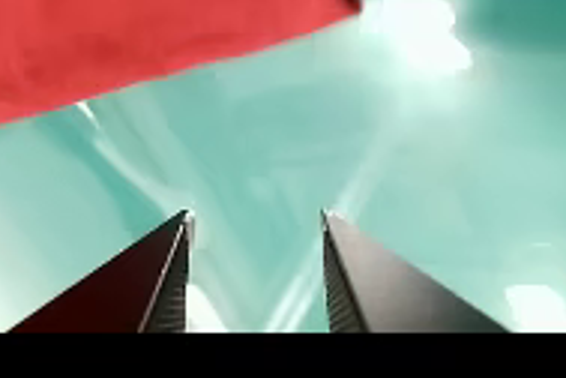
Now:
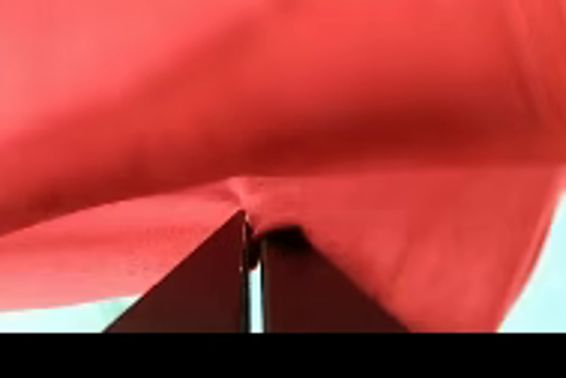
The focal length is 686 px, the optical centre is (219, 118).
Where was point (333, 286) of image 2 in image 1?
on the gripper
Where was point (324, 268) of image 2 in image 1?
on the gripper
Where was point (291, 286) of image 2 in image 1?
on the gripper
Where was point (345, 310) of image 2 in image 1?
on the gripper
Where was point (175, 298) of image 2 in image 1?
on the gripper
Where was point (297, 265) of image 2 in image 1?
on the gripper
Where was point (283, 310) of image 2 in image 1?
on the gripper
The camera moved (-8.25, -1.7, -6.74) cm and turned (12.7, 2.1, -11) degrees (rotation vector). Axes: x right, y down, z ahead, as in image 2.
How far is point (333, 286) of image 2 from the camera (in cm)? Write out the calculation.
In image 1: it moves with the camera, so can't triangulate
Depth ≈ 14.4 cm
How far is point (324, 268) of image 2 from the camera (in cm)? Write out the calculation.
In image 1: it moves with the camera, so can't triangulate
Depth ≈ 15.4 cm
